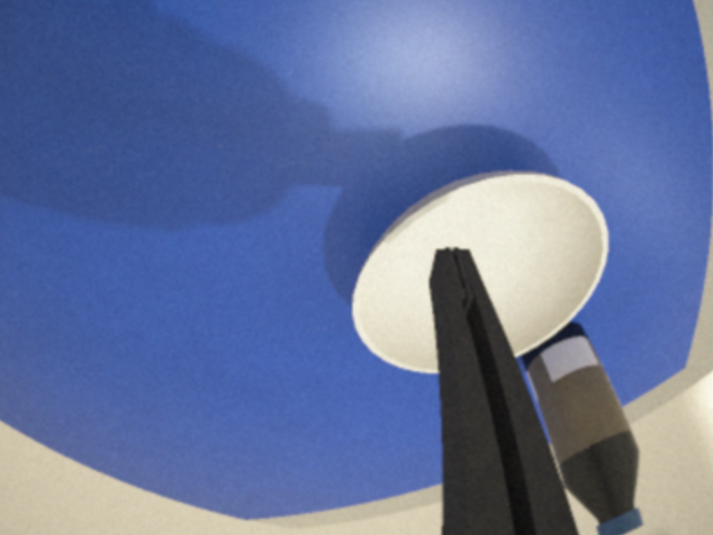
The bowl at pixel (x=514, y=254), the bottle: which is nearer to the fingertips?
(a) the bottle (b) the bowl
(b) the bowl

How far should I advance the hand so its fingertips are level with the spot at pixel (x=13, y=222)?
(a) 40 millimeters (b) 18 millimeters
(a) 40 millimeters

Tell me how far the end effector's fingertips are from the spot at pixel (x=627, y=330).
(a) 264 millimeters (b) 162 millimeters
(a) 264 millimeters

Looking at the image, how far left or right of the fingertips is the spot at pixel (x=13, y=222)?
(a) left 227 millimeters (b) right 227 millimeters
(a) left 227 millimeters

